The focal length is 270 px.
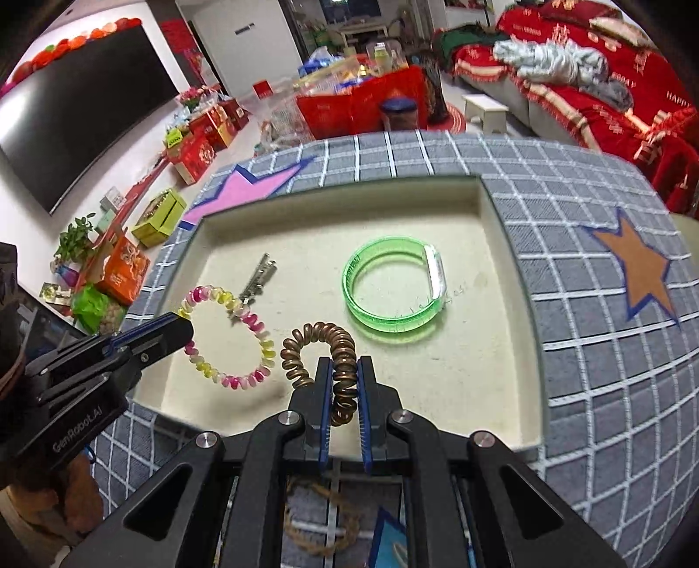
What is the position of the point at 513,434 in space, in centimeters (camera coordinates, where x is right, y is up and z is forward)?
(10.3, -8.1, 12.2)

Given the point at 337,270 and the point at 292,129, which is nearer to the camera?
the point at 337,270

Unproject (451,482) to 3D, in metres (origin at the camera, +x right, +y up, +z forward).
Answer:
(0.025, -0.042, 0.048)

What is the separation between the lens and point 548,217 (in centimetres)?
19.4

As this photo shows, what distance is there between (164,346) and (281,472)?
11.2 cm

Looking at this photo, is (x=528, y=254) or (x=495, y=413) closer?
(x=495, y=413)

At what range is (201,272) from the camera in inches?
10.40

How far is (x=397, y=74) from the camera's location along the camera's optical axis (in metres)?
0.499

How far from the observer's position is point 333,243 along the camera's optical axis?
0.758 ft

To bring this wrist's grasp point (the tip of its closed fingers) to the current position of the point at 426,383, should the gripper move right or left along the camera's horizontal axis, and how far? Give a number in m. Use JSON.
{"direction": "right", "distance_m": 0.050}

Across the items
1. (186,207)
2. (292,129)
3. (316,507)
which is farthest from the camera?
(186,207)

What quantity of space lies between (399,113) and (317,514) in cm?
70.4

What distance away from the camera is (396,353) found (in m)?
0.167

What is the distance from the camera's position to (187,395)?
0.623 ft

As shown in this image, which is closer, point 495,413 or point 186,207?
point 495,413

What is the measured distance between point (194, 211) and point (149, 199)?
175.1 cm

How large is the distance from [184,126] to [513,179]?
8.836ft

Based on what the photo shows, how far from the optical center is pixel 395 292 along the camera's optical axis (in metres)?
0.191

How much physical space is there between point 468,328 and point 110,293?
1.641m

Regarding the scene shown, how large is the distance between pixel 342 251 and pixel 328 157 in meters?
0.185

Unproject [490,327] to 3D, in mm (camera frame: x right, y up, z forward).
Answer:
(99, -19, 160)

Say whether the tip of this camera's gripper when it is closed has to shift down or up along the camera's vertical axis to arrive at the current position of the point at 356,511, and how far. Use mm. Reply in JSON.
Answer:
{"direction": "down", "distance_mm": 88}

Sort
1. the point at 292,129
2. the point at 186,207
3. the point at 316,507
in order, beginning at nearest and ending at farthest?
the point at 316,507
the point at 292,129
the point at 186,207

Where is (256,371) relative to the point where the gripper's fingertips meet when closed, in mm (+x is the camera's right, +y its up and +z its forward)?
(-57, -11, 36)

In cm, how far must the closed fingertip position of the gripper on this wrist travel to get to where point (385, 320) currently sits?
5.6

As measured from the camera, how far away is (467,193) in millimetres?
205

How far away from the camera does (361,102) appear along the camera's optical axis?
0.512 meters
